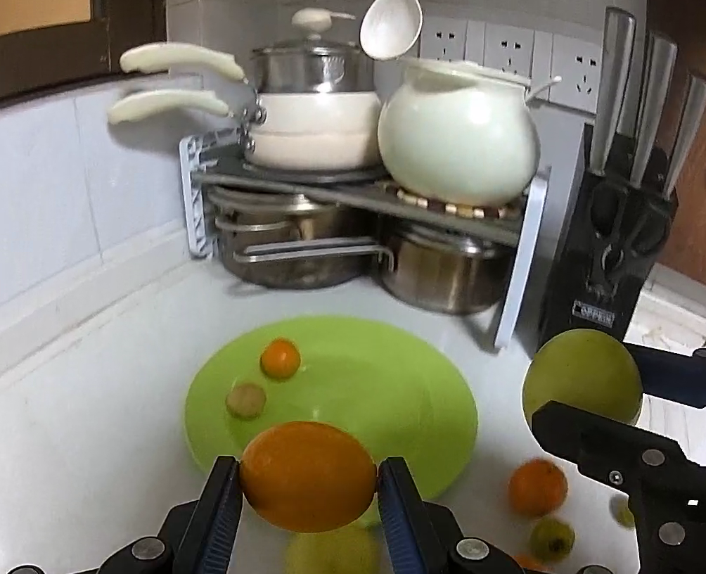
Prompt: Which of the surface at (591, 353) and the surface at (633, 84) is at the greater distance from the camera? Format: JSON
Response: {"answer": "surface at (633, 84)"}

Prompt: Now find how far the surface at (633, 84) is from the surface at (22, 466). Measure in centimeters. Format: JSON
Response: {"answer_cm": 56.3}

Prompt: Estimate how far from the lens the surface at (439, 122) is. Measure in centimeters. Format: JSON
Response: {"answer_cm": 34.4}

